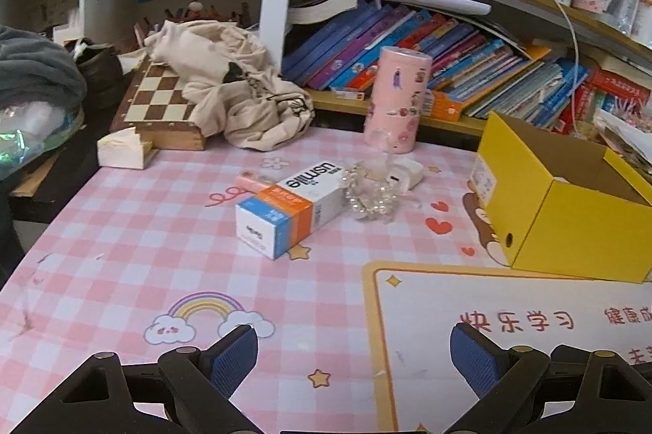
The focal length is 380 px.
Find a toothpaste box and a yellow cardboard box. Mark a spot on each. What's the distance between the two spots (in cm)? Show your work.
Toothpaste box: at (285, 212), depth ~ 34.8 cm
Yellow cardboard box: at (568, 208), depth ~ 35.1 cm
Gap across the image ~ 28.9 cm
Depth gap = 35.1 - 34.8 = 0.3 cm
Total distance = sqrt(gap across the image**2 + depth gap**2) = sqrt(28.9**2 + 0.3**2) = 28.9 cm
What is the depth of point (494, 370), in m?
0.101
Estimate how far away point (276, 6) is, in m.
0.501
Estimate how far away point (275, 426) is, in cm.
22.5
